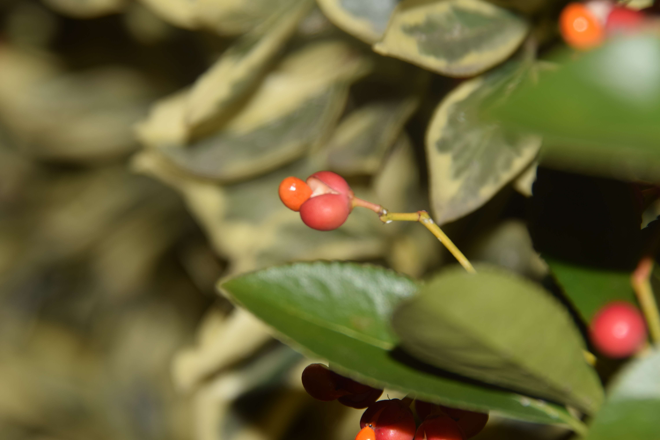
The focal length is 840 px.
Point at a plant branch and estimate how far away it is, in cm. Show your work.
Location: (421, 219)
Edges: (354, 197), (475, 271)
Span in pixels = √((475 - 354)² + (271 - 197)²) = 142 px
Real span ≈ 2.0 cm
Distance = focal length × real span / span in pixels = 840 × 2.0 / 142 = 11.8 cm
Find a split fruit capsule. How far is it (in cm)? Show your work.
Location: (319, 199)
Edges: (279, 187), (352, 209)
Span in pixels = √((352 - 279)² + (209 - 187)²) = 76 px
Real span ≈ 1.1 cm
Distance = focal length × real span / span in pixels = 840 × 1.1 / 76 = 12.2 cm
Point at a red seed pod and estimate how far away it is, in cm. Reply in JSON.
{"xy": [618, 330], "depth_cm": 11.1}
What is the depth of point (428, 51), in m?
0.14
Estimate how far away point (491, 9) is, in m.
0.15
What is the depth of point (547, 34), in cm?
15.3
